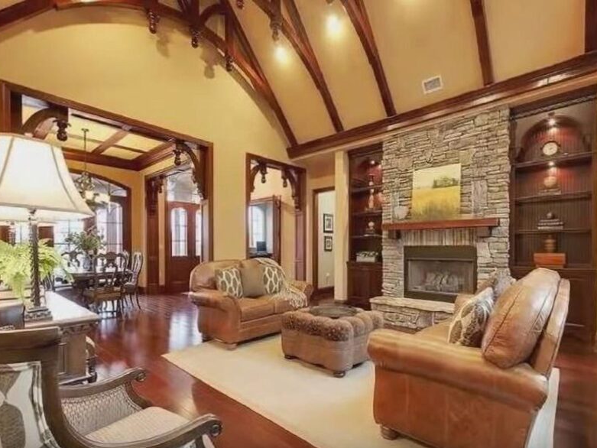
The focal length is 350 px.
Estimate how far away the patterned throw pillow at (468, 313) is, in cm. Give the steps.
Endpoints: (489, 286), (469, 347)
Physical span ≈ 36.2 cm
Apparent span = √((489 − 469)² + (347 − 286)²) = 64 px
Distance from the camera = focal length × physical span ÷ apparent span = 350 × 36.2 ÷ 64 = 198.0 cm
